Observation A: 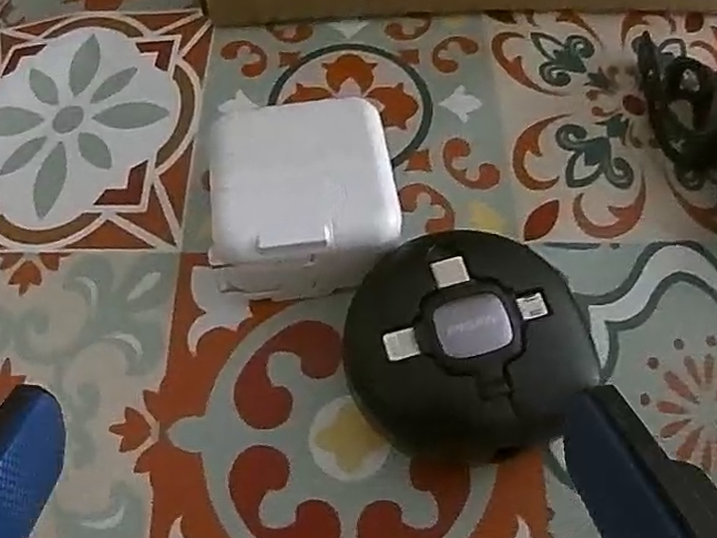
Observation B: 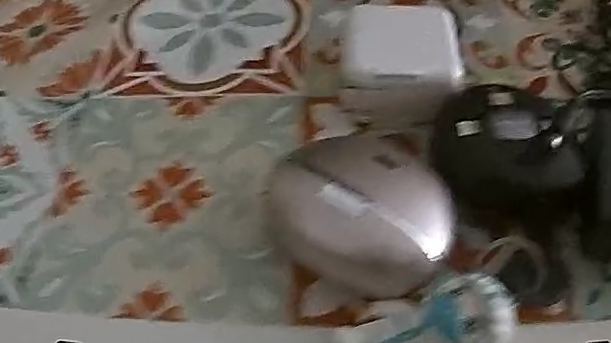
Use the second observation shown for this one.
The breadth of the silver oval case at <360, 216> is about 62 millimetres.
